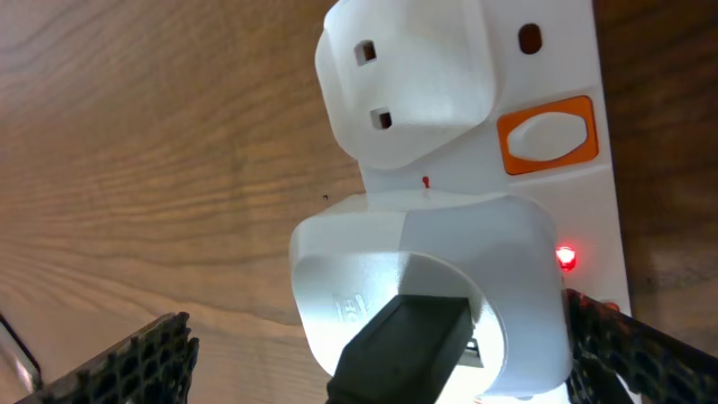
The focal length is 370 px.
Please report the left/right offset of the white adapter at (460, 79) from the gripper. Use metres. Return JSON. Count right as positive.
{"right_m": 0.025}
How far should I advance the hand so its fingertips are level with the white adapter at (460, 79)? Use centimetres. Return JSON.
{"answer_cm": 1.9}
